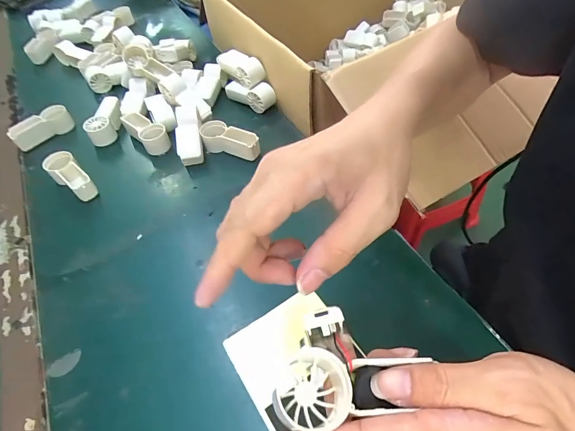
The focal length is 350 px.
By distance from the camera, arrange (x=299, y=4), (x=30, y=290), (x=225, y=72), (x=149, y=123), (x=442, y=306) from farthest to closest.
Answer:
(x=299, y=4) > (x=225, y=72) > (x=149, y=123) > (x=30, y=290) > (x=442, y=306)

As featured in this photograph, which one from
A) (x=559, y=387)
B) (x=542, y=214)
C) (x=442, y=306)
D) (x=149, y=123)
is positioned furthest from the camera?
(x=149, y=123)

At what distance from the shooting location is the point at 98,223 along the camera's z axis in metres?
0.464

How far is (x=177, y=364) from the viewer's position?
340 millimetres

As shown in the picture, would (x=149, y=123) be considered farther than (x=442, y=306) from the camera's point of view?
Yes

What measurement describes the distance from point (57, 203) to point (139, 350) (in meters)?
0.270

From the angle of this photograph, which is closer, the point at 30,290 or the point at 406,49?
the point at 30,290

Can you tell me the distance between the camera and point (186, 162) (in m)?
0.509

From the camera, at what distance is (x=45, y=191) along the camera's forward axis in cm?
50.8

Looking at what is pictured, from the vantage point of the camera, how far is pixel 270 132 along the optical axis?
1.797ft

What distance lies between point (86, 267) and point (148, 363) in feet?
0.512

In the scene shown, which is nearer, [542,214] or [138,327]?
[542,214]

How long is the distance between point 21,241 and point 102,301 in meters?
0.158

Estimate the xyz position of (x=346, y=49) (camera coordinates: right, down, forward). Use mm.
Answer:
(153, -427, 900)

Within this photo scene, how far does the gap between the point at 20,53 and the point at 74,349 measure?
736mm

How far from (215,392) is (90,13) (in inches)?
40.35

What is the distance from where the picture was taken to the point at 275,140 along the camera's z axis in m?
0.538

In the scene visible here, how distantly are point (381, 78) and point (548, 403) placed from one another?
0.409 meters

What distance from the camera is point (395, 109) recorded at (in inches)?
9.38

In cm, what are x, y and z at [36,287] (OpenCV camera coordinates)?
(-29.2, 8.4, 40.6)

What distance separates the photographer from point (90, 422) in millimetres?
317

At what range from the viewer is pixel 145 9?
38.75 inches

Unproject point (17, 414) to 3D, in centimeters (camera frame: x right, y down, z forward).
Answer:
(-24.8, 18.3, 32.1)
